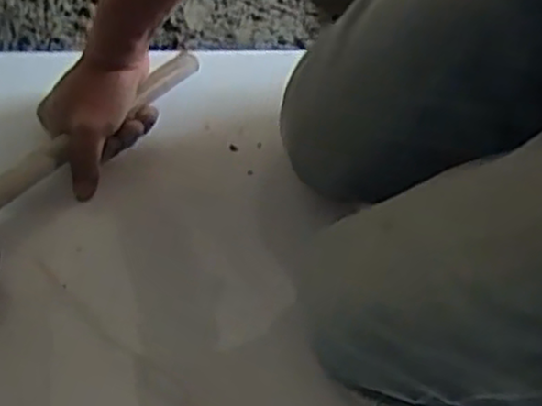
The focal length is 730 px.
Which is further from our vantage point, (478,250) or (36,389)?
(36,389)

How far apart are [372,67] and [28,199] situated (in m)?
0.259

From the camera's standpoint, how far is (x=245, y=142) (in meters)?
0.616

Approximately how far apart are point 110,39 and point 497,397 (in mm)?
343

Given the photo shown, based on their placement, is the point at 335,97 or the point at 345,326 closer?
the point at 345,326

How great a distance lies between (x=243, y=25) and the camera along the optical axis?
2.490ft

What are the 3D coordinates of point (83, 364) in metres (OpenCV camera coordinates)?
(-0.128, 0.111, 0.482)

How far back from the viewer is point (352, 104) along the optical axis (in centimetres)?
50.6

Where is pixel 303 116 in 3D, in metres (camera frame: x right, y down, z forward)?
(0.021, -0.061, 0.536)

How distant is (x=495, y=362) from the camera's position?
1.280 feet

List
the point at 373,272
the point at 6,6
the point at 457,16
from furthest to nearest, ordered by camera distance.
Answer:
the point at 6,6, the point at 457,16, the point at 373,272

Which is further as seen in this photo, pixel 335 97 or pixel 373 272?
pixel 335 97

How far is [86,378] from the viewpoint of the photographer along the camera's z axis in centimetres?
47.6

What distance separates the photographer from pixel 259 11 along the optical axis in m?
0.779

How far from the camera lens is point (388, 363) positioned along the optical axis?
42.3 centimetres

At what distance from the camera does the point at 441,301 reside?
403mm

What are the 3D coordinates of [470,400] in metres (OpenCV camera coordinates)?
(0.105, 0.107, 0.405)

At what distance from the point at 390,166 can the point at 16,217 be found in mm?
264

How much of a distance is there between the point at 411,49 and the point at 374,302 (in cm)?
17.0

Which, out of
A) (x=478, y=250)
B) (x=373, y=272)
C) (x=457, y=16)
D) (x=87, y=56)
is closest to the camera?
(x=478, y=250)

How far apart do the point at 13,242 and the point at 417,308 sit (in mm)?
286

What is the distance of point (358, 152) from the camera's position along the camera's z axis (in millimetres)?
503

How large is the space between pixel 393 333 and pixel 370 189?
0.114 meters
